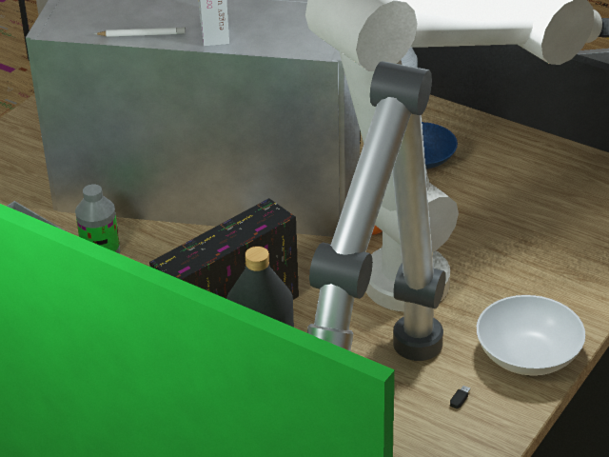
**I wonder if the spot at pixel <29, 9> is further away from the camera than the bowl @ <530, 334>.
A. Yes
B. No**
A

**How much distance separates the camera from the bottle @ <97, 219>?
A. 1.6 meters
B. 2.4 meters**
B

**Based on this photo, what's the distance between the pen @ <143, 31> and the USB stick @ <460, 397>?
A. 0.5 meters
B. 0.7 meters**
B

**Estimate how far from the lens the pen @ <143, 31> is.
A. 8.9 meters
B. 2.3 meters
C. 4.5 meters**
B

